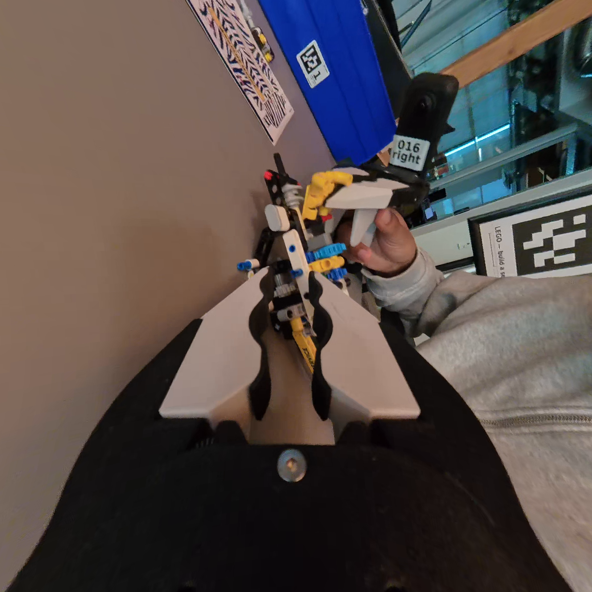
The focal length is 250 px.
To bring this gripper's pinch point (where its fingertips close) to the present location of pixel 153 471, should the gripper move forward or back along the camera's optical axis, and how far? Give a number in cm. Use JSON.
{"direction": "back", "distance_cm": 10.4}

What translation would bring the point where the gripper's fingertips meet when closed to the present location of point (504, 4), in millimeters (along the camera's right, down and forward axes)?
(3438, -4797, 3947)

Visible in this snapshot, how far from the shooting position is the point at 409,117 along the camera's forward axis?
250mm

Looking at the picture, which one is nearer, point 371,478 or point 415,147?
point 371,478

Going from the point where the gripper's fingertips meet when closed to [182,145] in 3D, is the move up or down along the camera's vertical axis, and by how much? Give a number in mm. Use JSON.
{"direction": "up", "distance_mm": 77}

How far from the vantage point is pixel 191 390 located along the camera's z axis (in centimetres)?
6.9

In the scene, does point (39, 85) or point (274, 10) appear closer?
point (39, 85)

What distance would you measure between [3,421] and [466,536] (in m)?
0.116

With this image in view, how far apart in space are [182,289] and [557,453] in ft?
1.015

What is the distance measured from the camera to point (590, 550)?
0.528 feet

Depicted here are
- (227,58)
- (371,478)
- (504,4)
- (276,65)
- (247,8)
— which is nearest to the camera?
(371,478)

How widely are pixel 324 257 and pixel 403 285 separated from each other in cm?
24.7

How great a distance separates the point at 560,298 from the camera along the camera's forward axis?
0.281 metres

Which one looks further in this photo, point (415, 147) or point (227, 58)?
point (415, 147)

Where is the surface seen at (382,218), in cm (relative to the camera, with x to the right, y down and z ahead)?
(8.3, -7.5, 23.9)

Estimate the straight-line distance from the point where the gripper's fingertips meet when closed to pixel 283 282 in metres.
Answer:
0.015

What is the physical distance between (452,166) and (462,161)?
220 millimetres

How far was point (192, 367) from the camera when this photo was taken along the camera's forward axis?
0.076 meters

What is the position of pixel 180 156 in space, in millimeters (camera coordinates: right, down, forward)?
(-69, -83, 148)

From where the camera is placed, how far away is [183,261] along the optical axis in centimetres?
13.3

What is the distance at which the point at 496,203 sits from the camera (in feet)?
8.254

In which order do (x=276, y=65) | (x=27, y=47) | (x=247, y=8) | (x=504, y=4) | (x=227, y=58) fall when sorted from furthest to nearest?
(x=504, y=4) > (x=276, y=65) > (x=247, y=8) > (x=227, y=58) > (x=27, y=47)

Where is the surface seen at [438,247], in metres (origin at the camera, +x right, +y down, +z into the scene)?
(1.674, -0.565, 2.910)

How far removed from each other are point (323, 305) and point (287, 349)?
0.096 meters

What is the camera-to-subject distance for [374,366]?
0.076 m

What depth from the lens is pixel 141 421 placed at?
0.062 meters

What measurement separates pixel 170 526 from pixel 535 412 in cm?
30.5
